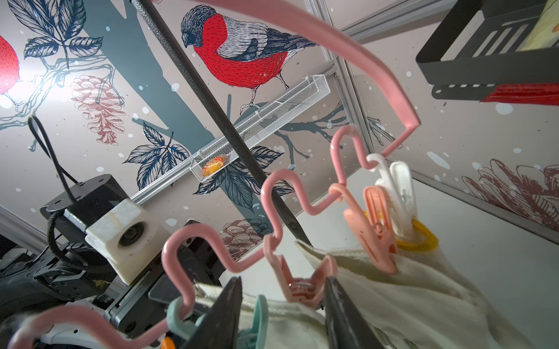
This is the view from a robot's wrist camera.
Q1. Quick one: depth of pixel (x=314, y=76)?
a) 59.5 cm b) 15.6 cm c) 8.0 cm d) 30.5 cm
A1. a) 59.5 cm

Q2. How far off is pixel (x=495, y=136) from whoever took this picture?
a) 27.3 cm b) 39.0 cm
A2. b) 39.0 cm

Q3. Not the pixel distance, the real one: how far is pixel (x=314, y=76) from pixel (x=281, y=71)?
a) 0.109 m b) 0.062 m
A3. a) 0.109 m

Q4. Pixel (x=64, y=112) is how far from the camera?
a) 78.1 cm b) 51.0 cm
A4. b) 51.0 cm

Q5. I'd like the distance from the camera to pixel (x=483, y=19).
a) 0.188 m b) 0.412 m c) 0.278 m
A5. c) 0.278 m

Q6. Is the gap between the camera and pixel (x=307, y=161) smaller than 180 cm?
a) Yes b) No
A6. a) Yes

